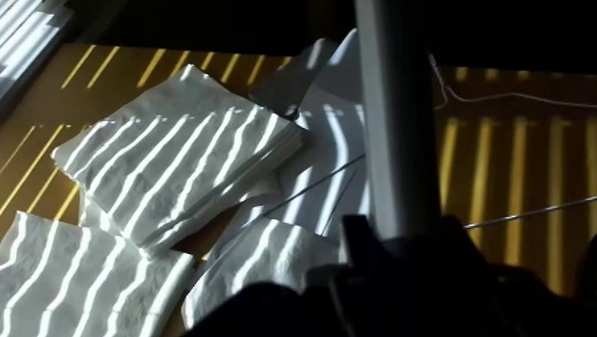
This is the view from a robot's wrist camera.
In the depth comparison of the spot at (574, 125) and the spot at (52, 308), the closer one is the spot at (52, 308).
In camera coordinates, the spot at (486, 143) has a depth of 50 centimeters.
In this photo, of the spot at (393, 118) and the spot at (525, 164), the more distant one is the spot at (525, 164).
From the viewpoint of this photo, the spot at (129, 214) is 47 centimeters away.
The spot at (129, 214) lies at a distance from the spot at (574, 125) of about 38 centimeters.
